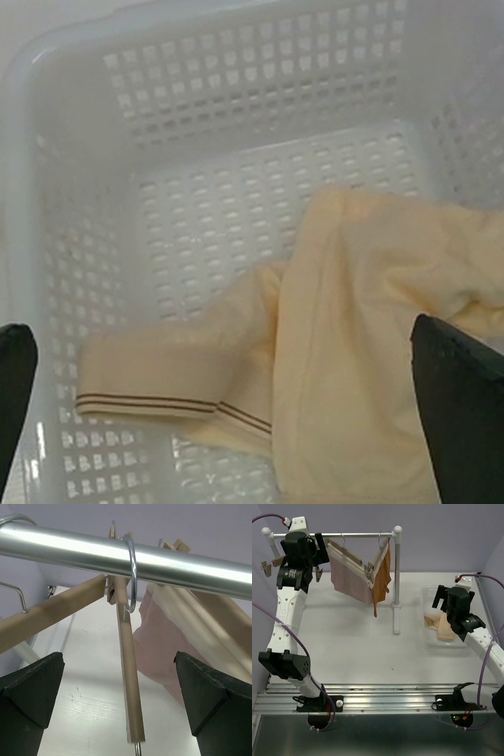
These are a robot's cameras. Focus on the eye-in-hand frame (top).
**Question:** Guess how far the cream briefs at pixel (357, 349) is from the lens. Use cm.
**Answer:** approx. 33.3 centimetres

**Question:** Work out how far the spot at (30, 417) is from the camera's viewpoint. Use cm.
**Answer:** approx. 26.3 centimetres

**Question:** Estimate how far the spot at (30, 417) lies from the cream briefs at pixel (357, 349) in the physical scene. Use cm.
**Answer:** approx. 16.0 centimetres

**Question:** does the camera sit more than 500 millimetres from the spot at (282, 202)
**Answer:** nope

